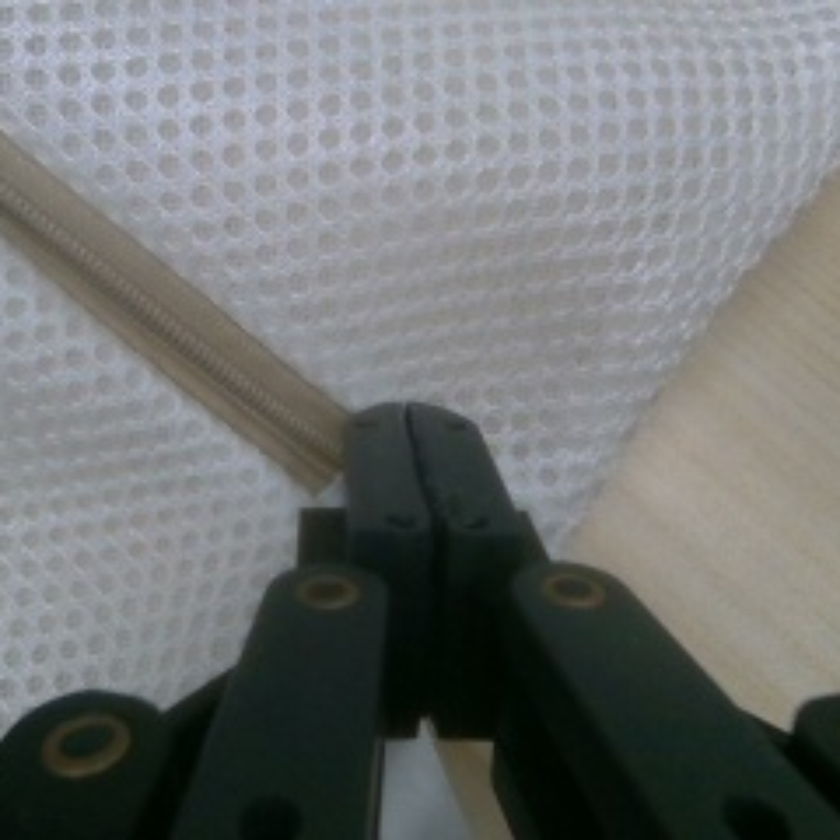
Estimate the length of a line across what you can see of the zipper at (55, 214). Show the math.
Real size ≈ 1.1 cm
Edges: (25, 251), (72, 194)
Size in the image = sqrt((72 - 25)^2 + (251 - 194)^2) = 74 px
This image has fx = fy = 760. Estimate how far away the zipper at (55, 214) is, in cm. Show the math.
Depth = focal length * real size / size in the image = 760 * 1.1 / 74 = 11.3 cm
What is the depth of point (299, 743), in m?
0.05
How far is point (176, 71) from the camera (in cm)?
10.2
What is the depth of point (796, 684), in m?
0.11
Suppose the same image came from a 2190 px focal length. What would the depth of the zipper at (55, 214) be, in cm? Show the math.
Depth = focal length * real size / size in the image = 2190 * 1.1 / 74 = 32.6 cm
